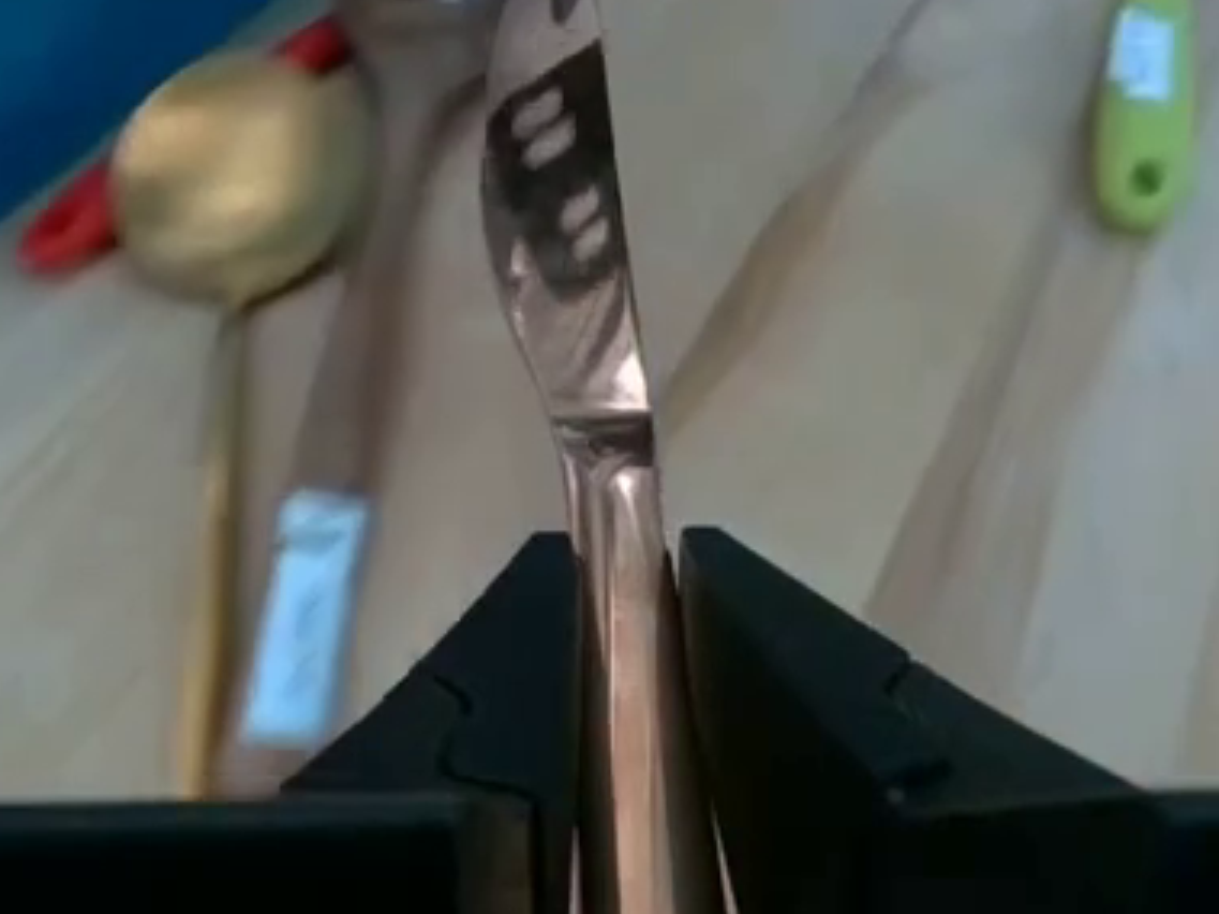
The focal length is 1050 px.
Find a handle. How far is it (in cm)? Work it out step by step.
Position in the image: (1149, 72)
Endpoints: (1111, 51), (1191, 51)
Size in the image = 1191 - 1111 = 80 px
Actual size: about 1.8 cm
Distance from the camera = focal length * actual size / size in the image = 1050 * 1.8 / 80 = 23.6 cm
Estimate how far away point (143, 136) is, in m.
0.208
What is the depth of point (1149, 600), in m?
0.163
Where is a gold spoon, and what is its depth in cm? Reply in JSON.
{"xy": [242, 139], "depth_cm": 20.7}
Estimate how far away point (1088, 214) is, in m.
0.215
